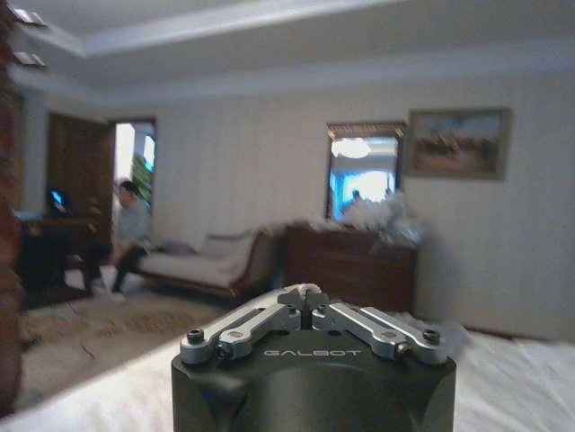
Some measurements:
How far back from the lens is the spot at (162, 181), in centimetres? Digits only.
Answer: 455.3
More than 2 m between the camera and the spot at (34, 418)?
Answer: no
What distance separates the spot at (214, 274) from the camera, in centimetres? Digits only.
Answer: 331.7
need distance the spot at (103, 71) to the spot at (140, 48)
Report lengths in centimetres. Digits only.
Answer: 98.7
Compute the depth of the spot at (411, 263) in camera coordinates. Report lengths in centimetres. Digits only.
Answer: 280.6
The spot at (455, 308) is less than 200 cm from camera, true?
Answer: no
